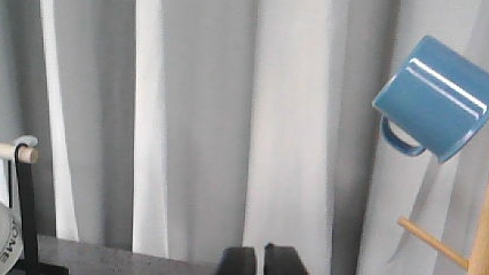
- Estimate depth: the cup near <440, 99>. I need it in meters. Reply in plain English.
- The cup near <440, 99> lies at roughly 0.377 meters from the camera.
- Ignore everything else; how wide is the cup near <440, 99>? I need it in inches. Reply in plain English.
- The cup near <440, 99> is roughly 2.6 inches across.
